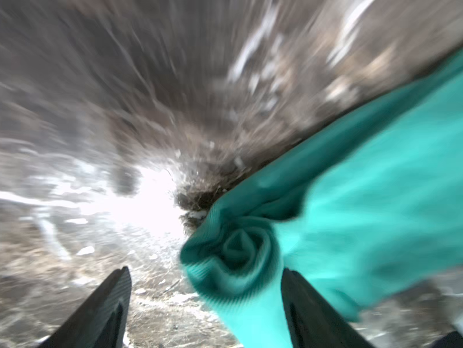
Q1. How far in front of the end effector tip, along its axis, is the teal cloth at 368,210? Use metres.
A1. Roughly 0.068m

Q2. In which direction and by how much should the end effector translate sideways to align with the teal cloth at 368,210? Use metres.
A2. Right by 0.131m

